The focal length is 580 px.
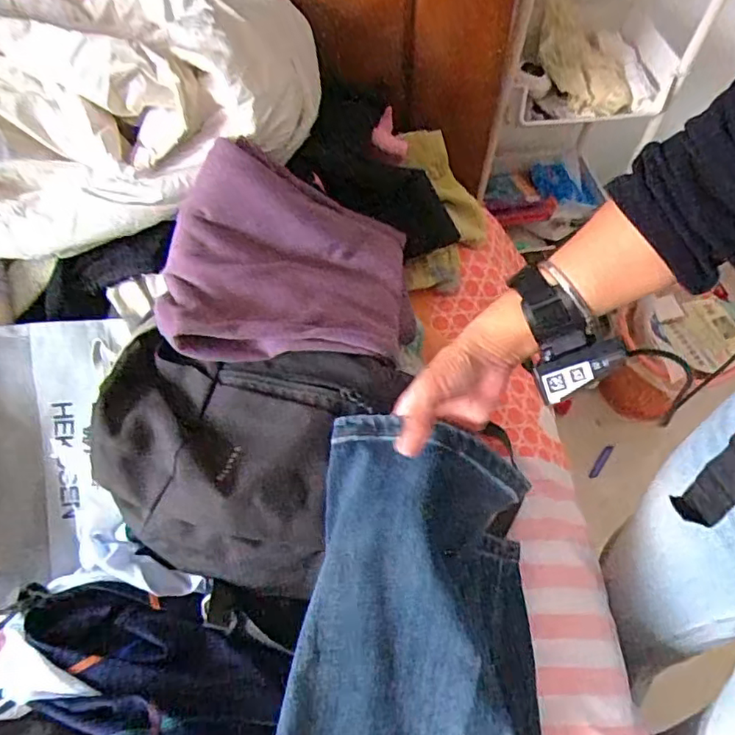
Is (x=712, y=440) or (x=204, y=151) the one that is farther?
(x=204, y=151)

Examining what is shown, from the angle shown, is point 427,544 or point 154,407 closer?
point 427,544

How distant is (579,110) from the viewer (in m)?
0.873

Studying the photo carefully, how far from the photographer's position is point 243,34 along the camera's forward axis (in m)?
0.572

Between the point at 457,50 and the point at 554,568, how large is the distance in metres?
0.648

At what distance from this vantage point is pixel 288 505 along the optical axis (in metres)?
0.462

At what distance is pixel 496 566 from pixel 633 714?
0.179 meters

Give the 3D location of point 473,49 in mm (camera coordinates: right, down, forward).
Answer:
(139, -415, 771)

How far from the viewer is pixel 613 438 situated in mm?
1194

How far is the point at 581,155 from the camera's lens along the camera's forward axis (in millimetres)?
1156

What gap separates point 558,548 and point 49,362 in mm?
537

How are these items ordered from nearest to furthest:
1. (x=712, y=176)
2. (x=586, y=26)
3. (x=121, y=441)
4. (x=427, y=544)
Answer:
(x=712, y=176) → (x=427, y=544) → (x=121, y=441) → (x=586, y=26)

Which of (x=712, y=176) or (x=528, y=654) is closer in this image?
(x=712, y=176)

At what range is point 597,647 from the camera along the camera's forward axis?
1.779 feet

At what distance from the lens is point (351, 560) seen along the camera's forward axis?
423 mm

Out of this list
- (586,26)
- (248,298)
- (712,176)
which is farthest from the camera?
(586,26)

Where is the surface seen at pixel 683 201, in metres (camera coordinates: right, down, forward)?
(0.200, -0.105, 0.367)

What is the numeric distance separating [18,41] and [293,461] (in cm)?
43.1

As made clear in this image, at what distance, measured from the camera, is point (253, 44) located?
1.882 feet

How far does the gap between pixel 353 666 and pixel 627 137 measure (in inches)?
41.65

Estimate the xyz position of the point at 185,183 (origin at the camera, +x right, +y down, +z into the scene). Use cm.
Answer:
(-17.5, -17.7, 57.3)

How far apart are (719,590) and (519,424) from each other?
0.244 metres

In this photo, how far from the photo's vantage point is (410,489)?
16.84 inches
